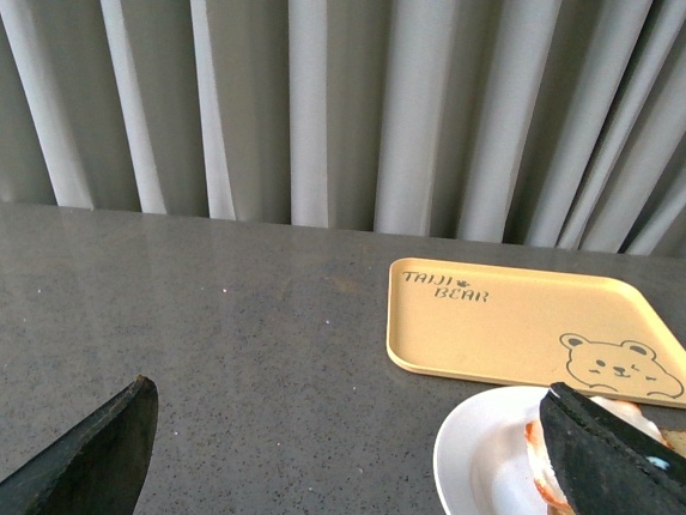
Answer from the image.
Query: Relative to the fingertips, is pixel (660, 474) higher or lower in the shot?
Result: In the shot, pixel (660, 474) appears lower than the fingertips.
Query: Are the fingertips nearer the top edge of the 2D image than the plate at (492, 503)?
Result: Yes.
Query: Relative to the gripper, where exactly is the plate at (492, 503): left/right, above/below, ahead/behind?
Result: I'd say 13.0 centimetres to the right, 23.5 centimetres down and 14.5 centimetres forward.
